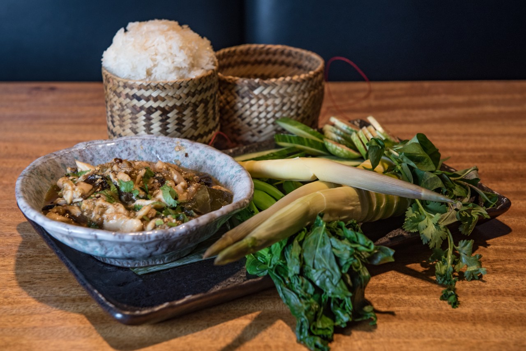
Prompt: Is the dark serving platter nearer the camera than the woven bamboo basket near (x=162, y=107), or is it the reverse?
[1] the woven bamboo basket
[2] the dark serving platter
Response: [2]

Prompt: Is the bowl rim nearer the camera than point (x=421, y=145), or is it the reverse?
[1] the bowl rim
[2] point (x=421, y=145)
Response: [1]

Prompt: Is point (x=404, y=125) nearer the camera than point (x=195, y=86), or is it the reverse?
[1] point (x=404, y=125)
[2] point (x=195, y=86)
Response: [2]

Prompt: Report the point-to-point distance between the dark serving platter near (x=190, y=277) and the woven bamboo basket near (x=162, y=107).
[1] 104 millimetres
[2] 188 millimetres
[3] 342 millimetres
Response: [2]

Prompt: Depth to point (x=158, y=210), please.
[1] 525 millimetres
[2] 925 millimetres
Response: [1]

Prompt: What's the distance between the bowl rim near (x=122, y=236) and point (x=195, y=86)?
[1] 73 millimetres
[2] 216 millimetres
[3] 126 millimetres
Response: [2]

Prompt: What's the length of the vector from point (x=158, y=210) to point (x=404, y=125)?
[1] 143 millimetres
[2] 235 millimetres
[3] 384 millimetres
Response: [3]

